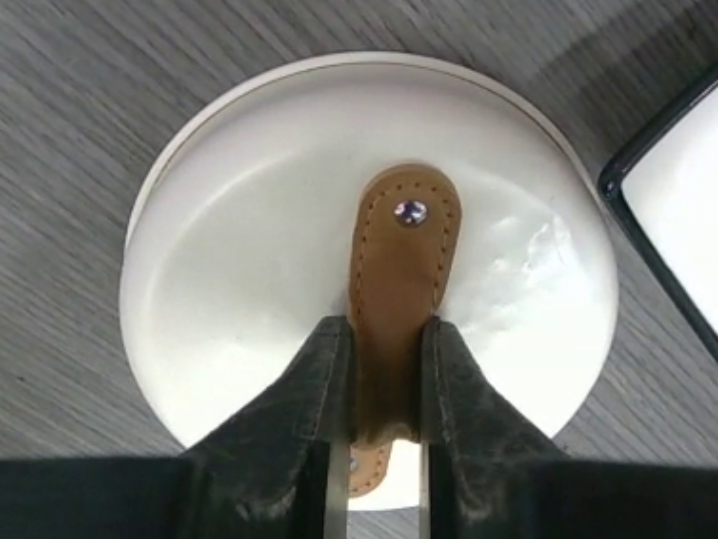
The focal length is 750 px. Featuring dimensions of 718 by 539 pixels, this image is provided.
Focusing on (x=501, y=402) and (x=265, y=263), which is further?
(x=265, y=263)

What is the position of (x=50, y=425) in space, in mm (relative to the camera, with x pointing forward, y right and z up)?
(195, -79, -40)

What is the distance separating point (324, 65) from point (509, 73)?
0.038m

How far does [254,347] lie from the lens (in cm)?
14.9

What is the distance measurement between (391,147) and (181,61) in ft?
0.156

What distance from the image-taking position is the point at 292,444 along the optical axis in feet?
0.281

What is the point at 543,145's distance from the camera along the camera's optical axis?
0.469 ft

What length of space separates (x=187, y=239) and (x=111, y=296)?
0.049m

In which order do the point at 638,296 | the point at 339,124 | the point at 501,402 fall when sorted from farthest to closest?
the point at 638,296, the point at 339,124, the point at 501,402

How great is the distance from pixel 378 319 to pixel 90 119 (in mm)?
72

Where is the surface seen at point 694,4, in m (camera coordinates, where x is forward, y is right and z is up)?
(0.145, 0.067, 0.053)

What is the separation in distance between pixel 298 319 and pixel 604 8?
8.6cm

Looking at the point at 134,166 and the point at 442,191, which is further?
the point at 134,166

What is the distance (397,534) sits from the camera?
0.221m

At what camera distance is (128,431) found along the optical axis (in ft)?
0.647

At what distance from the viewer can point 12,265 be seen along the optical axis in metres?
0.171

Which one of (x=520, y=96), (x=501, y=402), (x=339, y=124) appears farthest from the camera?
(x=520, y=96)

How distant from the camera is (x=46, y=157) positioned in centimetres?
15.8

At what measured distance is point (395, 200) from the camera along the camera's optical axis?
0.135 metres

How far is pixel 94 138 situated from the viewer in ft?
0.511

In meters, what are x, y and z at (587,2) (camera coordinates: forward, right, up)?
(0.144, 0.045, 0.053)

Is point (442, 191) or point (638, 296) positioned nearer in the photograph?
point (442, 191)

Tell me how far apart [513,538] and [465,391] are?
67 millimetres
